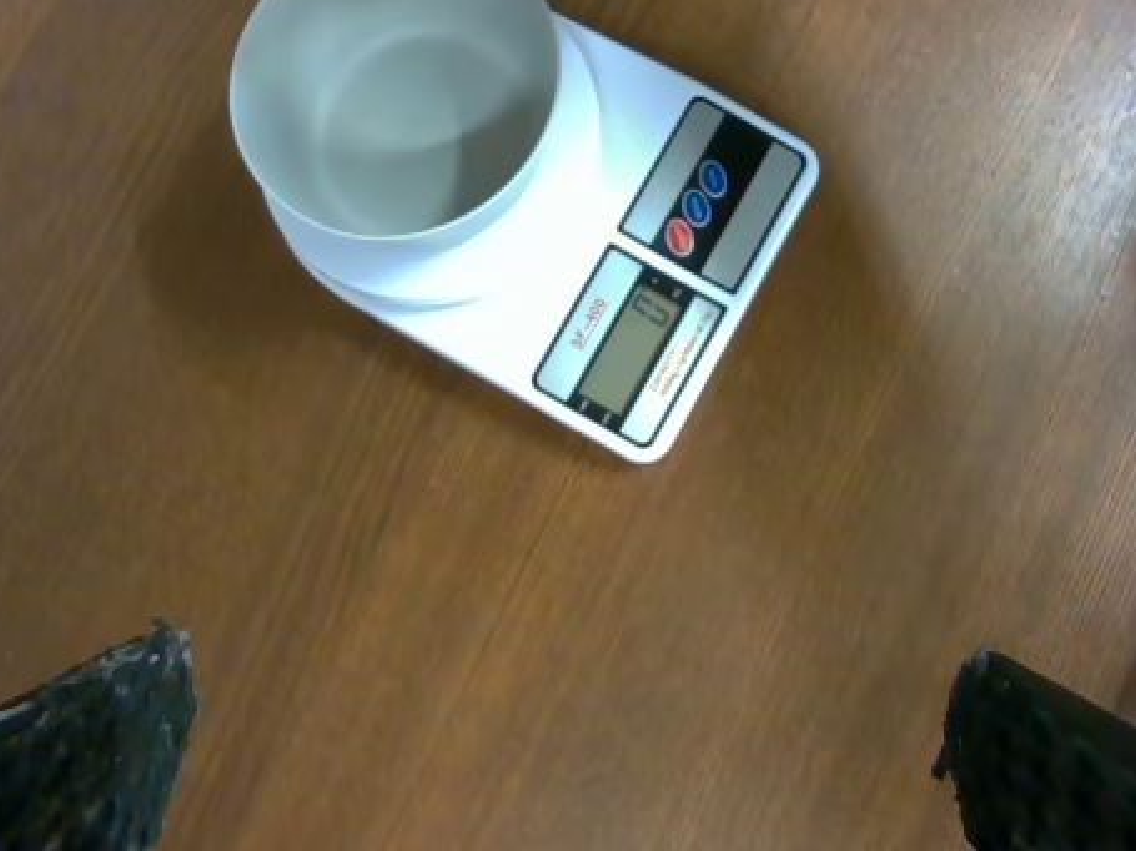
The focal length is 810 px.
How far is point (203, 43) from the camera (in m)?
0.388
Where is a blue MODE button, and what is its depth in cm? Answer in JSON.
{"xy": [712, 175], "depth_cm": 33.8}
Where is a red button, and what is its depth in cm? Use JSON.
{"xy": [677, 235], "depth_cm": 33.6}
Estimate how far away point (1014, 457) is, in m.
0.332
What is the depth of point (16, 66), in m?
0.395
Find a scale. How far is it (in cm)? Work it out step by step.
Pixel: (585, 303)
Edge pixels: (452, 360), (625, 48)
Apparent span = sqrt((625 - 452)^2 + (360 - 48)^2) = 357 px
Real span: about 15.2 cm
Depth = focal length * real span / apparent span = 810 * 15.2 / 357 = 34.5 cm
